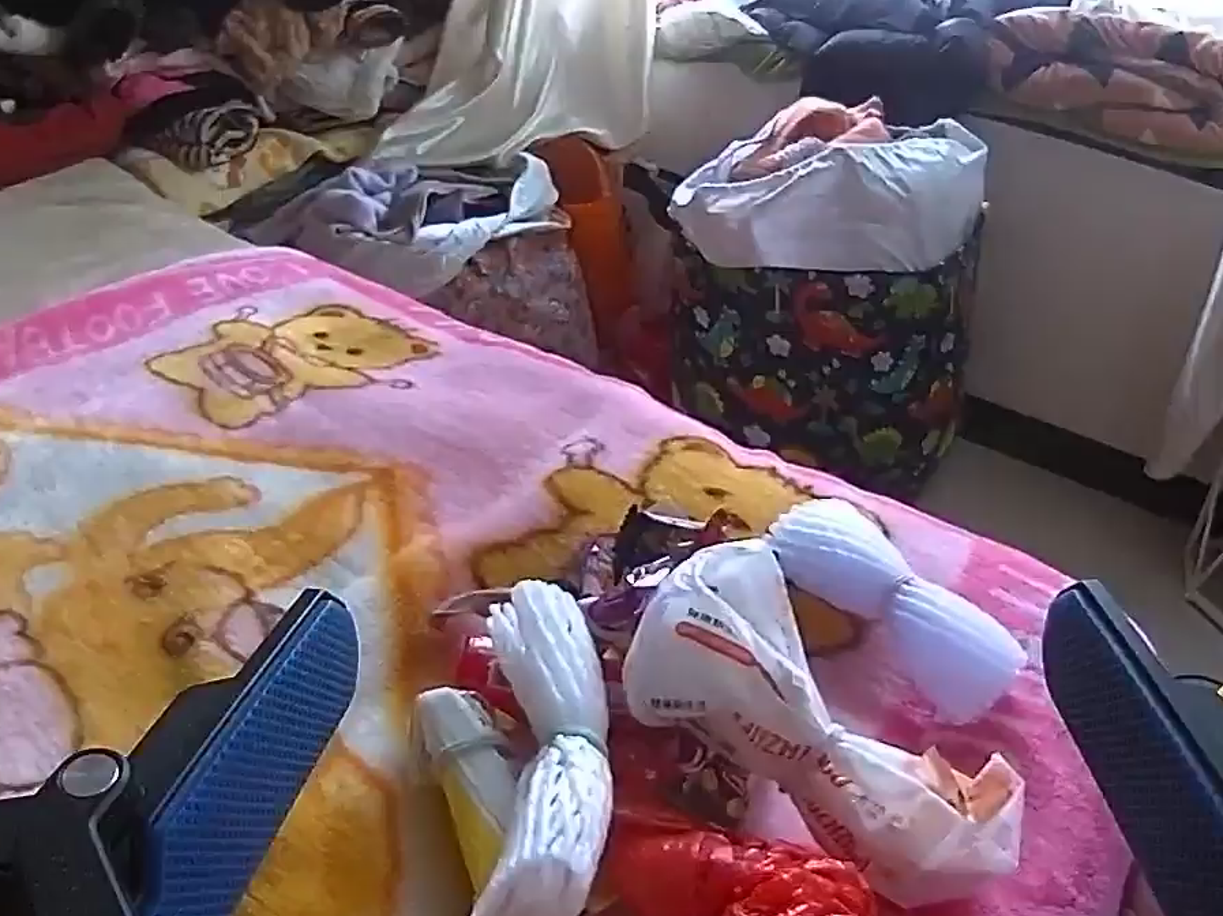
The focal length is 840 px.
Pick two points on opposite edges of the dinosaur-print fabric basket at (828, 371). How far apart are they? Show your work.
Actual size ≈ 50.2 cm
Edge pixels: (672, 346), (966, 359)
Size in the image = √((966 − 672)² + (359 − 346)²) = 294 px
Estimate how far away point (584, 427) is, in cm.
53.3
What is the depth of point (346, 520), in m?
0.43
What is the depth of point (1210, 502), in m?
1.23
